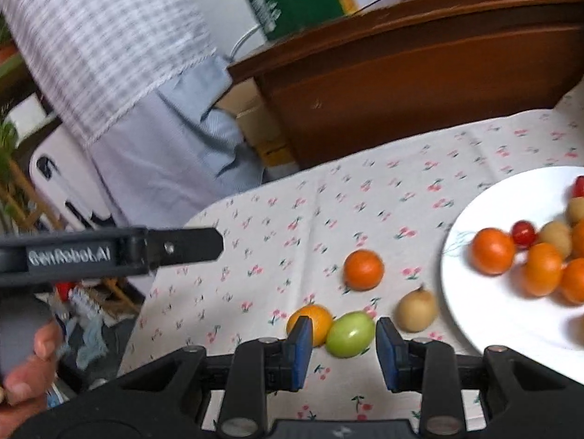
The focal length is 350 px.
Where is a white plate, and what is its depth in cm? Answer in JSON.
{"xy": [523, 340], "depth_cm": 18.4}
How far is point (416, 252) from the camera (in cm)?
28.4
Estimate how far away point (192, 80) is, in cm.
58.6
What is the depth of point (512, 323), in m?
0.198
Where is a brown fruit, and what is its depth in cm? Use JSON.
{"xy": [417, 310], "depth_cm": 22.2}
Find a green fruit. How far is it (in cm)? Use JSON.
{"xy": [350, 333], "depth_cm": 22.8}
